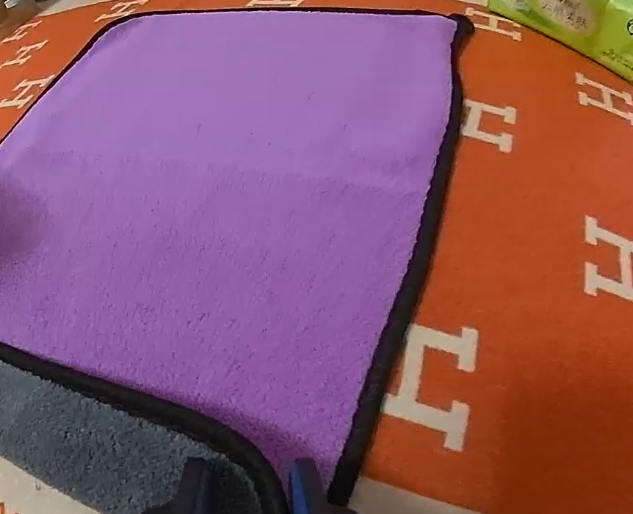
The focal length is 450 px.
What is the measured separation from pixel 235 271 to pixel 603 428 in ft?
0.507

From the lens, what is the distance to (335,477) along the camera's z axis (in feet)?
0.418

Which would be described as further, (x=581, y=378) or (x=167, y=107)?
(x=167, y=107)

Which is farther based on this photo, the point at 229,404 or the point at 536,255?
the point at 536,255

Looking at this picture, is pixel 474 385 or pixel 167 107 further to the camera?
pixel 167 107

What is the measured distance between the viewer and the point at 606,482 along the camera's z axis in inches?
4.76

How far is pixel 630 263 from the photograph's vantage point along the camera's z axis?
172 mm

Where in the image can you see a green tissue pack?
(570, 15)

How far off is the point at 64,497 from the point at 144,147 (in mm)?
178

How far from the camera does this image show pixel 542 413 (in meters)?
0.138

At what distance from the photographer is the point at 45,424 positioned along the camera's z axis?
13.0 centimetres

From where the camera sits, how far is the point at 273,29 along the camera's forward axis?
29.3 centimetres

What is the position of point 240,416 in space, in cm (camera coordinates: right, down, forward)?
(-2.5, 5.3, 14.1)

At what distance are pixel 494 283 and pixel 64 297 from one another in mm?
181

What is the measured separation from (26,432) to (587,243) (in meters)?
0.246

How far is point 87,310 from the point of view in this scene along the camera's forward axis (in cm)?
17.0

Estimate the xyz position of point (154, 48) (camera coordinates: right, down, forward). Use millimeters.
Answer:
(-113, -164, 300)

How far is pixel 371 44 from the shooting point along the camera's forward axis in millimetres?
269
